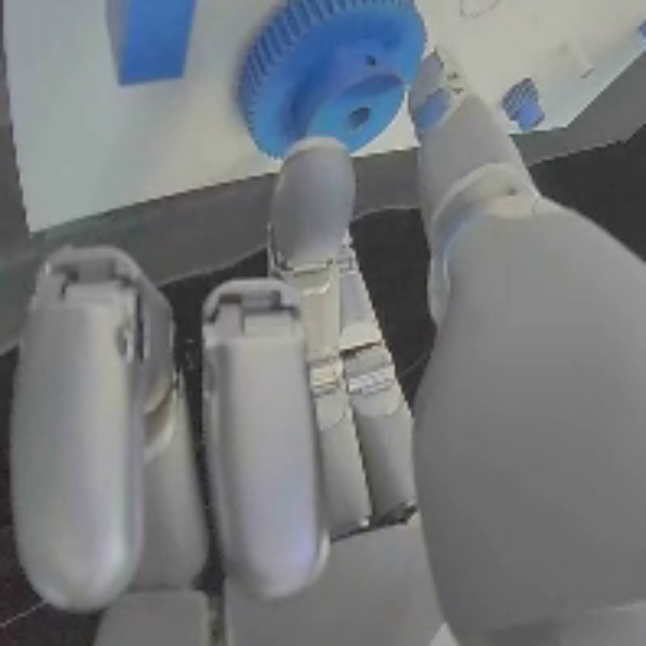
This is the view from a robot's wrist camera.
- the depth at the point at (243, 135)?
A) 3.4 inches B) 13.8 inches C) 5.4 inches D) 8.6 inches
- C) 5.4 inches
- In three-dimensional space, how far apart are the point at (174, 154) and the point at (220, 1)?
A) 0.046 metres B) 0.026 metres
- A) 0.046 metres
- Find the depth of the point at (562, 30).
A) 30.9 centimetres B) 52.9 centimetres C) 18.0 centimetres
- C) 18.0 centimetres
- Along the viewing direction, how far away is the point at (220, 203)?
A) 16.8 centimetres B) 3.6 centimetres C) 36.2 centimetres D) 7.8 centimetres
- A) 16.8 centimetres
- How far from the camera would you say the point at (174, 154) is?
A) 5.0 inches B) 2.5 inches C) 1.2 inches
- A) 5.0 inches
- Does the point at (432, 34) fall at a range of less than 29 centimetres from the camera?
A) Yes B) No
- A) Yes
